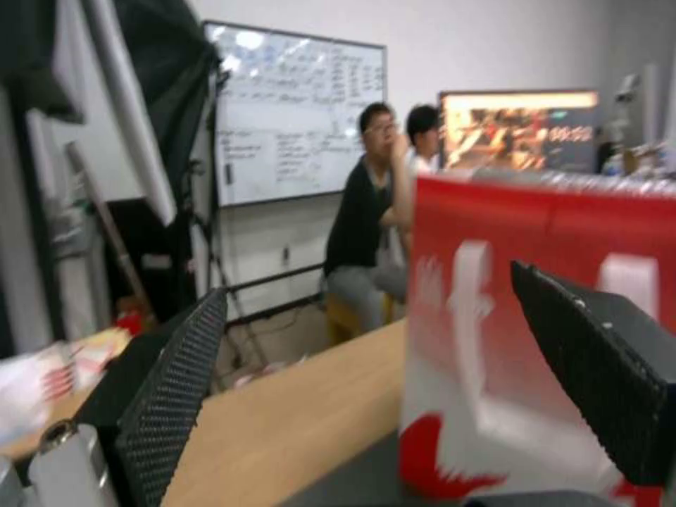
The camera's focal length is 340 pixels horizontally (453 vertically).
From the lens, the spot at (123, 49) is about 34.5 in away.
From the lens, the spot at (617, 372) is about 2.9 in away.
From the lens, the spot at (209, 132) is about 84.7 in away.
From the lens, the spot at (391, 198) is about 66.5 in away.
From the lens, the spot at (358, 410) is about 22.1 in away.
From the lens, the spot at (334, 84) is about 102.6 in away.
